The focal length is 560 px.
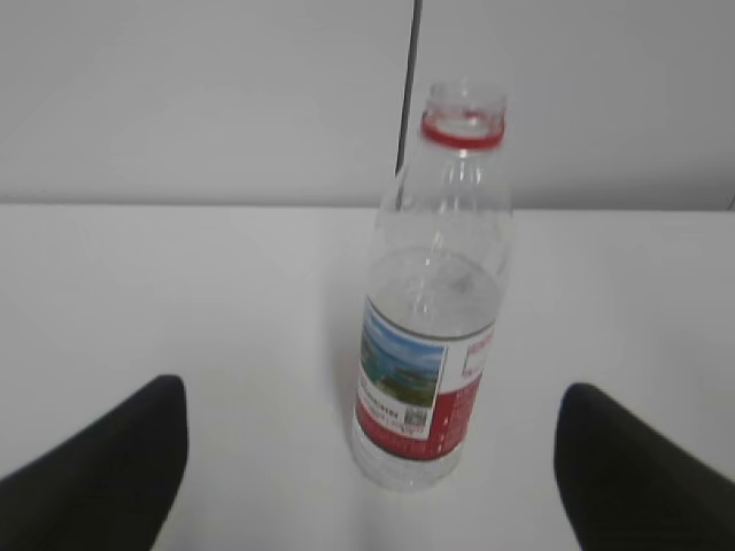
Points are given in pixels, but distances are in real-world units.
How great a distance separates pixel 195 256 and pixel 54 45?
0.680ft

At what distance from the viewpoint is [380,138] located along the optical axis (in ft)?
1.829

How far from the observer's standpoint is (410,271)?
0.235 meters

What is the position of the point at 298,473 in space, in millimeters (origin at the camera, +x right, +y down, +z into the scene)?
(-38, 120, 314)

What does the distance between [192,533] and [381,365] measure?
0.428 feet

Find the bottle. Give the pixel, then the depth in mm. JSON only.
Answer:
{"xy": [436, 309], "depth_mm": 233}

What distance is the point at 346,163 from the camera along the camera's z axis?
0.573 m

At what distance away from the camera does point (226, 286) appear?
0.452 m

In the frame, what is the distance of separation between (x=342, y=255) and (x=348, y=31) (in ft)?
0.635

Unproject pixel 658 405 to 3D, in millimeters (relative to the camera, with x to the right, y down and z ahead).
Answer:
(191, 98, 374)

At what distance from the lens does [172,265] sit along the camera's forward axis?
0.470m

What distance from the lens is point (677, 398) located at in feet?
1.246

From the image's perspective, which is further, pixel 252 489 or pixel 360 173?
pixel 360 173

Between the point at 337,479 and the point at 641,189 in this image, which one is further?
the point at 641,189

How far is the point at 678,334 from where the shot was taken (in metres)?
0.435

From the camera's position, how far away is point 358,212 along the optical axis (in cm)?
56.4

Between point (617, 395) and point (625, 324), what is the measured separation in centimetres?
8.2
